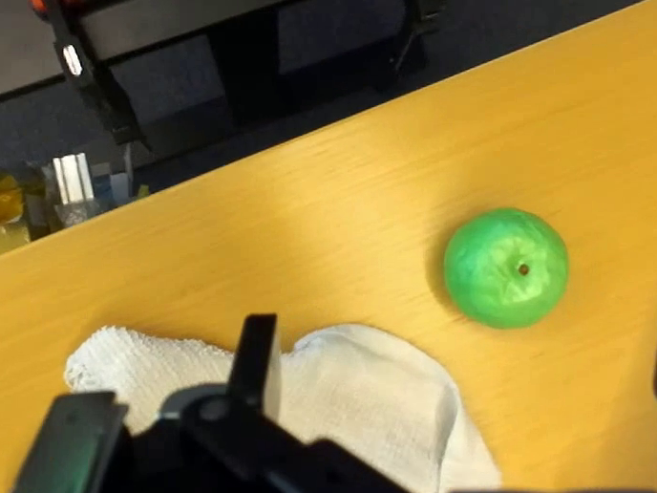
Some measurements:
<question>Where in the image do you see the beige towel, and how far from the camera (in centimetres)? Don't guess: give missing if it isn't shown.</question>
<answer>(367, 400), 47.0 cm</answer>
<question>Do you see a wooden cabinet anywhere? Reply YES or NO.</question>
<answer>NO</answer>
